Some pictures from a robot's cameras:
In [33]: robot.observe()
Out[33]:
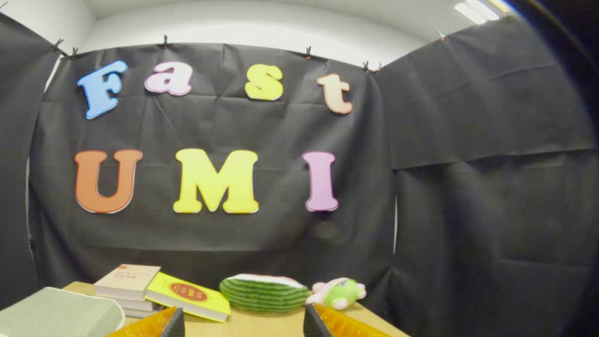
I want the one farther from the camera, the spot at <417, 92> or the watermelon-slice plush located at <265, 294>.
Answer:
the spot at <417, 92>
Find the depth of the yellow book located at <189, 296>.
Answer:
approx. 57.8 cm
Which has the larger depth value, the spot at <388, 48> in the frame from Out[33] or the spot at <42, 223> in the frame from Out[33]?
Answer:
the spot at <388, 48> in the frame from Out[33]
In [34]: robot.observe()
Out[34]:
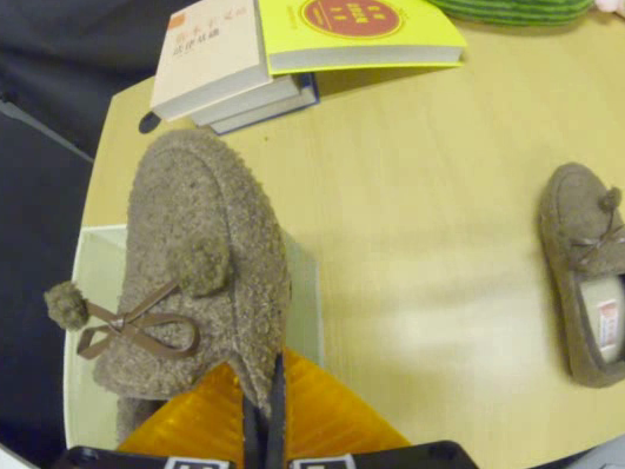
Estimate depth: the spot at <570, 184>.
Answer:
approx. 30.9 cm
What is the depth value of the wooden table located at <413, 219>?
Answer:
approx. 41.2 cm
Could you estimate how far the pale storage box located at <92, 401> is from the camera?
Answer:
approx. 28.6 cm
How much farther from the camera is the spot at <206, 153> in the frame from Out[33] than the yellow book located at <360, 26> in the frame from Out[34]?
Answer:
58.8 cm
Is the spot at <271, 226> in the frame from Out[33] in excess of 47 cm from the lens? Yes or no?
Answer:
yes
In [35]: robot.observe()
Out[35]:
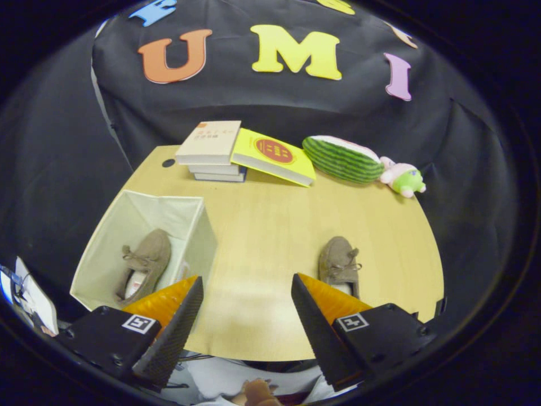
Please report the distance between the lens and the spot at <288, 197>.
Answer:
approx. 54.6 cm
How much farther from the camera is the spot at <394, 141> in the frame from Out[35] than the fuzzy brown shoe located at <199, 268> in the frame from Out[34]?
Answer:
62.3 cm
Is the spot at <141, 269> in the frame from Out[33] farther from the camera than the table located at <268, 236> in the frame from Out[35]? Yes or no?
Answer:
yes
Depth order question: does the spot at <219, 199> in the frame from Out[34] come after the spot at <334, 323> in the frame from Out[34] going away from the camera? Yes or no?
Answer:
no
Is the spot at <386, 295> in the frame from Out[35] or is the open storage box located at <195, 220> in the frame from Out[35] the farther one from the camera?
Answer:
the spot at <386, 295> in the frame from Out[35]
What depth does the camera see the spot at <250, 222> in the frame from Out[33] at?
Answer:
approx. 100.3 cm
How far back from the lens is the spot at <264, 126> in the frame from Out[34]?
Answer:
approx. 54.1 cm
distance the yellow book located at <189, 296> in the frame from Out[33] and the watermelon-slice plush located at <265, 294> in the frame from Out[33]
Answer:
approx. 23.6 cm
